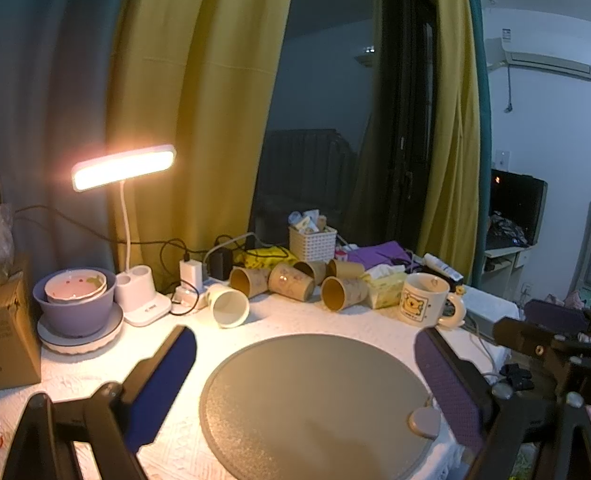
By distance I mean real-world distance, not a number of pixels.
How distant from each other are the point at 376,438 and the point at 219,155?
57.1 centimetres

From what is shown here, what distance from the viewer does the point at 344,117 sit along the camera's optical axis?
47.24 inches

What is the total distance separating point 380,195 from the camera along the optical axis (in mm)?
1354

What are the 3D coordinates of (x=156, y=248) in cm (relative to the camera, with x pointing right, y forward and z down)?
(-28.6, 54.7, 1.5)

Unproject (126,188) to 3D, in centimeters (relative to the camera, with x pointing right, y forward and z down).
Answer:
(-30.1, 44.6, -9.4)

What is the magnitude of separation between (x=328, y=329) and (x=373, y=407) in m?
0.21

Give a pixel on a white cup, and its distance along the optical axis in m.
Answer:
[229, 306], 0.508 m

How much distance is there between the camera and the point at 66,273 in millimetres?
416

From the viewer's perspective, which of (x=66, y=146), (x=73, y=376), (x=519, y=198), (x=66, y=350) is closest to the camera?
(x=73, y=376)

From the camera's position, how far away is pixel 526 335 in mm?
121

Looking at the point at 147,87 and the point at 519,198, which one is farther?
the point at 519,198

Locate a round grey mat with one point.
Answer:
(318, 419)

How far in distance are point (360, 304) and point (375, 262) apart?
7.90 inches

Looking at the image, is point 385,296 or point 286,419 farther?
point 385,296

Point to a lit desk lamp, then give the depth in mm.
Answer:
[123, 165], 332 mm

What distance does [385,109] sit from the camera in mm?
1255

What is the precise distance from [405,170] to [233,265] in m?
0.94

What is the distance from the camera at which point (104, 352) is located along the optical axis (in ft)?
1.20

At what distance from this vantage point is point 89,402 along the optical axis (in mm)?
60

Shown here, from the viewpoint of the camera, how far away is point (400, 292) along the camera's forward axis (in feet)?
1.98

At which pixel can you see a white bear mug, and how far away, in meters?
[422, 300], 0.512 meters
